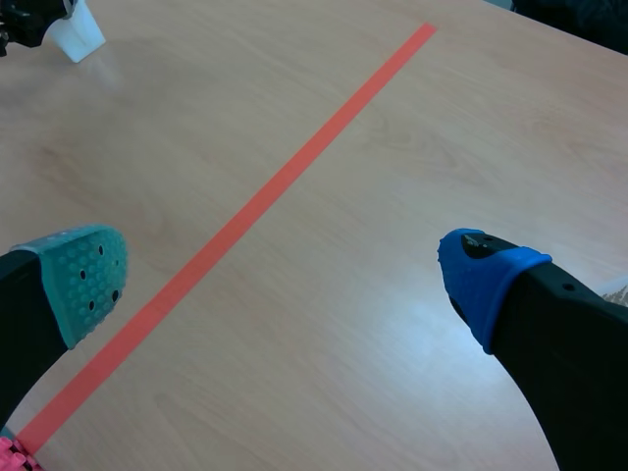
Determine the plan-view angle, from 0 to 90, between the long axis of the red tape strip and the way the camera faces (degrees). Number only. 36
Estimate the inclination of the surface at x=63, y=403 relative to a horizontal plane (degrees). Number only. 0
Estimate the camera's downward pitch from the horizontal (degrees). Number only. 63
